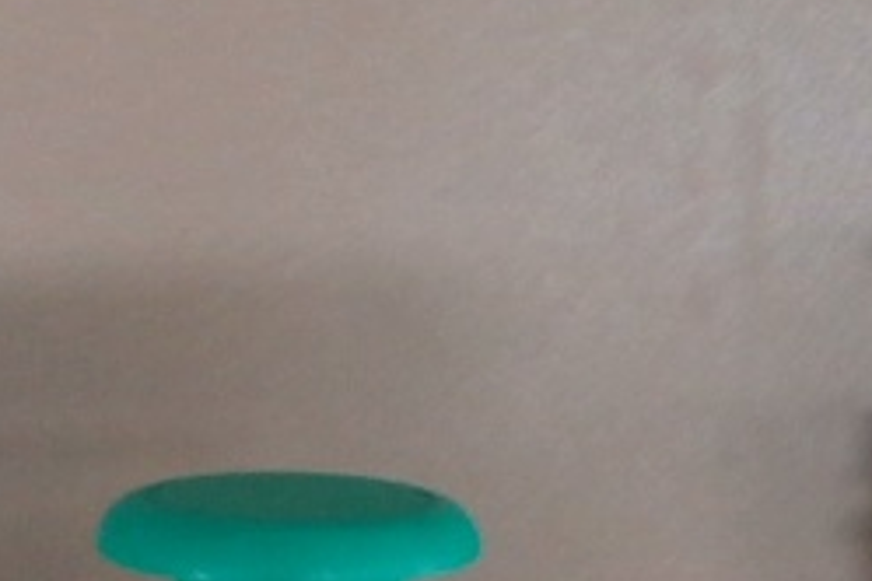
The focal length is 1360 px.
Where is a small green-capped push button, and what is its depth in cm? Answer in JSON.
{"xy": [285, 561], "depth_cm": 12.8}
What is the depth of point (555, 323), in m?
0.278
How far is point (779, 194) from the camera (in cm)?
27.5
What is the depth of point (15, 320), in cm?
27.9
